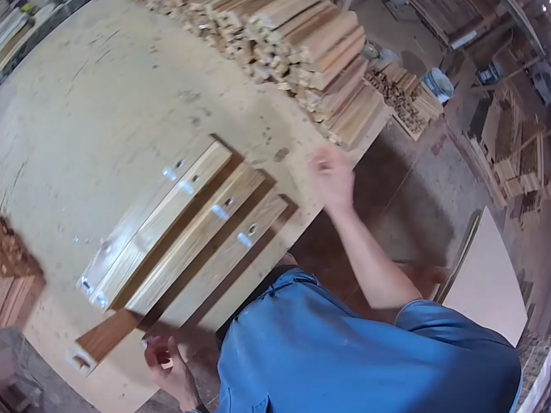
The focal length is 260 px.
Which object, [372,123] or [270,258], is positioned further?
[372,123]

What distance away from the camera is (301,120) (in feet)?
2.051

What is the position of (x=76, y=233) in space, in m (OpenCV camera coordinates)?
(-0.468, 0.066, 0.470)

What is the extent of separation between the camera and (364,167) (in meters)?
1.664

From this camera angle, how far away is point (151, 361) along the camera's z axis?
0.358m

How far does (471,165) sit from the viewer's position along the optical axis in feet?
6.534

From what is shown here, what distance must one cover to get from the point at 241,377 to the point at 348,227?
0.979 ft

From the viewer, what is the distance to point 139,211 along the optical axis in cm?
47.5

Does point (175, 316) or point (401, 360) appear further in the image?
point (175, 316)

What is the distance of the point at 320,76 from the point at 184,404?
0.689 m

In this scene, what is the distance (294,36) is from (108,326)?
65.4cm

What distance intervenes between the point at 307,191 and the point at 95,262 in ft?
1.679

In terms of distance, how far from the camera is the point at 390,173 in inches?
67.56

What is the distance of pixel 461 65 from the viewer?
7.200 feet

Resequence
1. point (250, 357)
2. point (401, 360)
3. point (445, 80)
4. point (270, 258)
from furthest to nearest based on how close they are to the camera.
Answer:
point (445, 80)
point (270, 258)
point (250, 357)
point (401, 360)

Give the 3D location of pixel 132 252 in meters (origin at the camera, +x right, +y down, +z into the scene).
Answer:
(-0.293, 0.095, 0.464)

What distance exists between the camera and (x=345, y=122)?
602 millimetres

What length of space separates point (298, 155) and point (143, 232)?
39.6 cm

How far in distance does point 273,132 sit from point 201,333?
501mm

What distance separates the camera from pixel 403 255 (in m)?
1.635

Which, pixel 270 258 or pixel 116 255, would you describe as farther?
pixel 270 258

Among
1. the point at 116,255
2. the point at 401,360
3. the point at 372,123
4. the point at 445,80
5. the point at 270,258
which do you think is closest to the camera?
the point at 401,360

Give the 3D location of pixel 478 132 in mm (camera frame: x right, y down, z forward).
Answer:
(2110, -752, 1956)
